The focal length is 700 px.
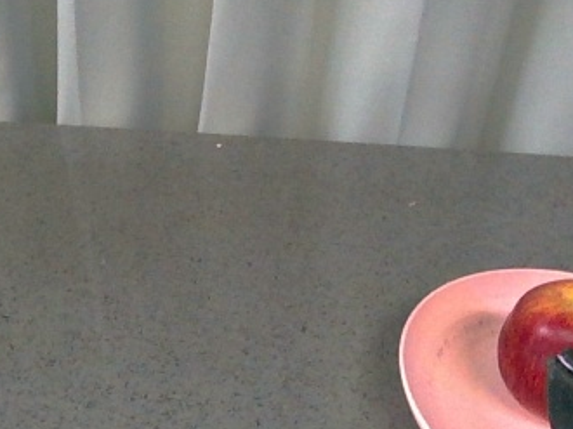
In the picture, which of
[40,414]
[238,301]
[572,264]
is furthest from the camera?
[572,264]

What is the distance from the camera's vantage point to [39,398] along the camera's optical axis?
39.7 cm

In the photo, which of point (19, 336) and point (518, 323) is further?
point (19, 336)

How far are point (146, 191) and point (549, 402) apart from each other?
54.9 cm

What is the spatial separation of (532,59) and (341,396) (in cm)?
44.1

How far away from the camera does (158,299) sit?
490mm

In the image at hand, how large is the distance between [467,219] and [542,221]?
0.210 feet

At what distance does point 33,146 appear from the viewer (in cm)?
70.2

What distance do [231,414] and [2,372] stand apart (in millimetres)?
146

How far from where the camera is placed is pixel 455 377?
439mm

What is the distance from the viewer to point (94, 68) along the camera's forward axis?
703mm

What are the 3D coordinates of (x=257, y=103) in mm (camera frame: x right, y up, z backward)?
(-32, 117, -738)

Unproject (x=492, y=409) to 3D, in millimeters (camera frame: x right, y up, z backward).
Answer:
(119, -114, -421)

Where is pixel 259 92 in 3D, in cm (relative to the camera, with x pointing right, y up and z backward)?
(-3.0, 12.7, -73.0)

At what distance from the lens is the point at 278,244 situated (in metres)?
0.564

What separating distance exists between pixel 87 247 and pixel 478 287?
0.968 feet

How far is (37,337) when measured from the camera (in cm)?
44.4

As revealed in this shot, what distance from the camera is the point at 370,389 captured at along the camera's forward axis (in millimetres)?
427

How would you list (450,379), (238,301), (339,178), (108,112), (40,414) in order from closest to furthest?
(40,414)
(450,379)
(238,301)
(339,178)
(108,112)

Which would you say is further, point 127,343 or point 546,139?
point 546,139

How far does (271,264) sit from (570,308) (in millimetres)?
218

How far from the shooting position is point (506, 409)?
0.422m
